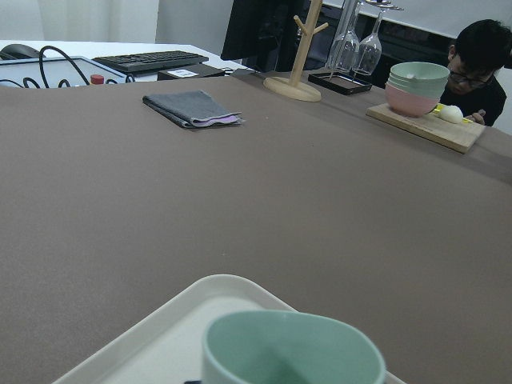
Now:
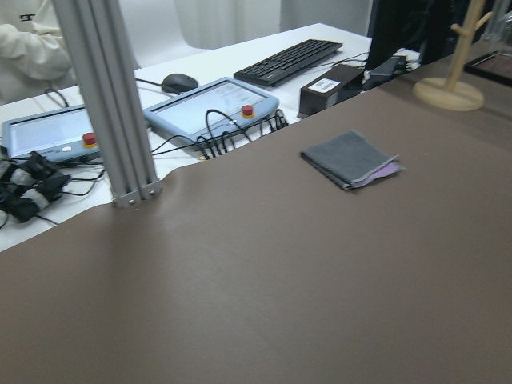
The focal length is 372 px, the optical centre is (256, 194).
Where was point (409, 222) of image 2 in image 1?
[243, 154]
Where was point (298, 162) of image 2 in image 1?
[140, 105]
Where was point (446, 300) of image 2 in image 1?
[269, 205]
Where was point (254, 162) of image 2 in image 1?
[88, 98]
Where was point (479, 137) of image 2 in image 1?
[315, 115]
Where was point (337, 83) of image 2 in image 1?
[196, 74]
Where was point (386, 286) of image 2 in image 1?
[211, 191]
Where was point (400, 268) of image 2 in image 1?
[228, 182]
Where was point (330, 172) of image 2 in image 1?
[170, 113]
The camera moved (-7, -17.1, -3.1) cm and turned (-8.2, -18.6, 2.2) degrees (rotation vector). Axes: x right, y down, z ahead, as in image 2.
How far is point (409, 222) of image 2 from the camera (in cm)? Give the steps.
In image 1: (243, 154)
Lens distortion: small
Without the rotation = (243, 154) rotated by (8.2, 18.6, -2.2) degrees = (366, 94)
Shift in y = 94 − 222 = -128 px
Pixels from centre = 94 − 194 = -100 px
Depth = (focal length × move down − pixels from centre × move ahead) / shift = (372 × (-17.1) − (-100) × (-3.1)) / (-128) = (-6361.2 − 310) / (-128) = -6671.2 / (-128) = 52.1 cm
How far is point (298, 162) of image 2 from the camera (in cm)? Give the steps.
In image 1: (140, 105)
Lens distortion: small
Without the rotation = (140, 105) rotated by (8.2, 18.6, -2.2) degrees = (258, 54)
Shift in y = 54 − 162 = -108 px
Pixels from centre = 54 − 194 = -140 px
Depth = (focal length × move down − pixels from centre × move ahead) / shift = (372 × (-17.1) − (-140) × (-3.1)) / (-108) = (-6361.2 − 434) / (-108) = -6795.2 / (-108) = 62.9 cm
